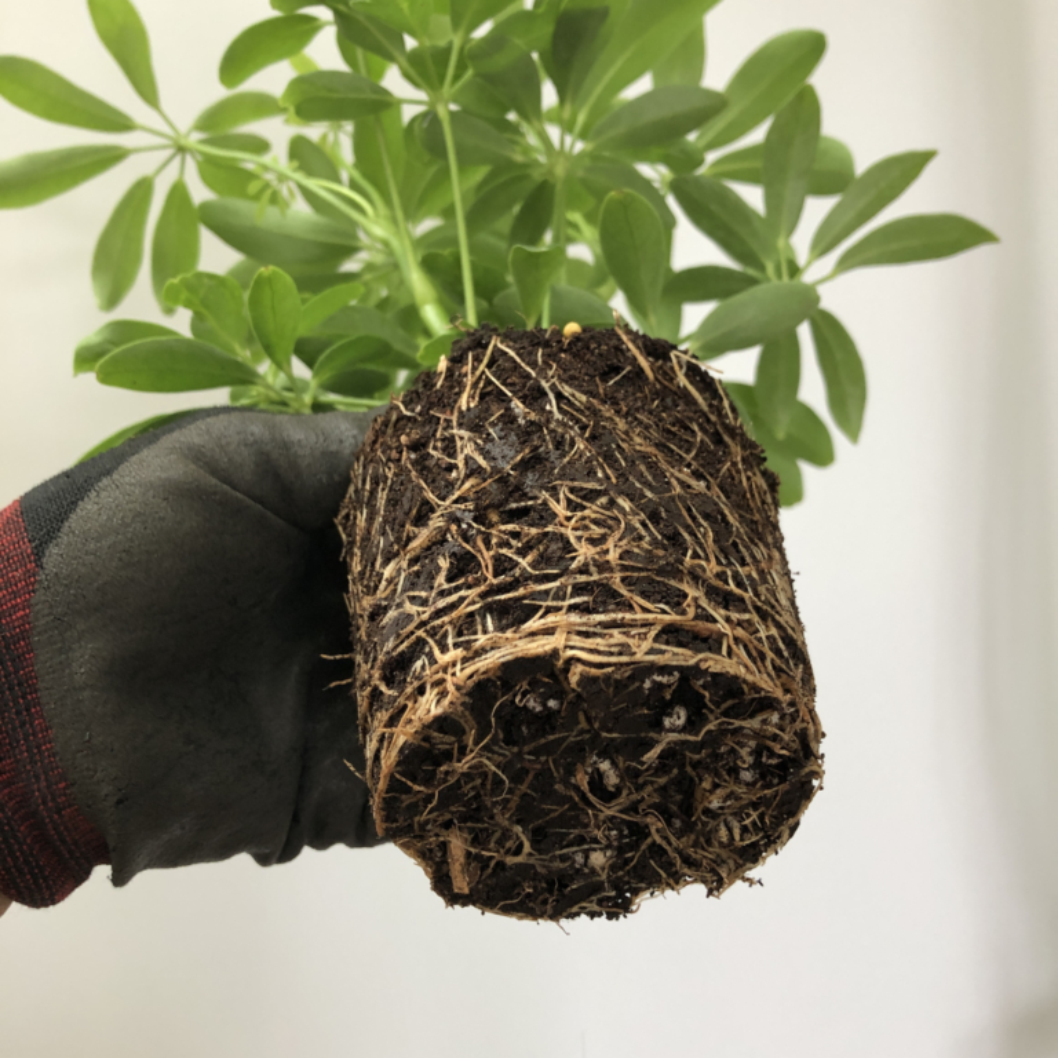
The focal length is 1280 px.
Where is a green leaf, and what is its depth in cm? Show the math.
Position in the image: (915, 241)
Edge pixels: (841, 256), (985, 227)
Span in pixels = √((985 − 841)² + (256 − 227)²) = 147 px
Actual span ≈ 3.9 cm
Distance from the camera = focal length × actual span ÷ span in pixels = 1280 × 3.9 ÷ 147 = 34.0 cm
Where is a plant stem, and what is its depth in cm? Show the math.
Position in the image: (460, 215)
Edge pixels: (444, 102), (474, 325)
Span in pixels = √((474 − 444)² + (325 − 102)²) = 225 px
Actual span ≈ 5.8 cm
Distance from the camera = focal length × actual span ÷ span in pixels = 1280 × 5.8 ÷ 225 = 33.0 cm
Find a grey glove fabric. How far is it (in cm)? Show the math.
Position in the image: (204, 642)
Edge pixels: (200, 415), (208, 857)
Span in pixels = √((208 − 200)² + (857 − 415)²) = 442 px
Actual span ≈ 11.1 cm
Distance from the camera = focal length × actual span ÷ span in pixels = 1280 × 11.1 ÷ 442 = 32.1 cm
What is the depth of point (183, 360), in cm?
32.6
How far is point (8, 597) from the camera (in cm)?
29.3
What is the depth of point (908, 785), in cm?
47.5
